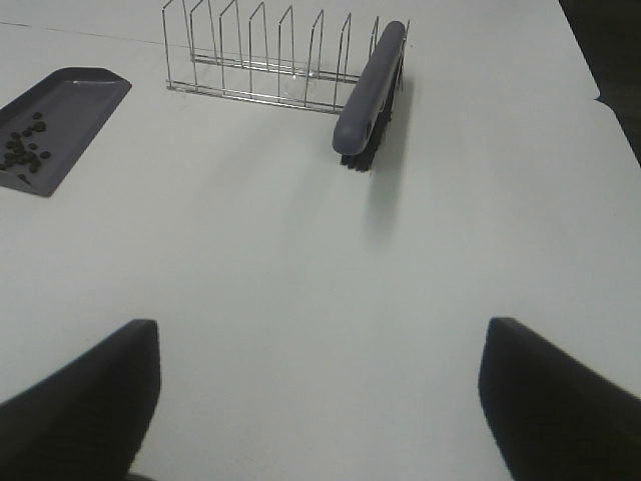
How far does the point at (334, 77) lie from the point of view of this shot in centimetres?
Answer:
70.9 centimeters
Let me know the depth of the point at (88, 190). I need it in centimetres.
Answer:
51.3 centimeters
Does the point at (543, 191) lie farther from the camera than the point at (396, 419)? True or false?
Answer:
true
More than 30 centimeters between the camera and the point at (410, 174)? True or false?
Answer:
true
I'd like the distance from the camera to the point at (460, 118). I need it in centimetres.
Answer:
65.3 centimeters
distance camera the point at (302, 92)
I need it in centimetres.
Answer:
67.8 centimeters
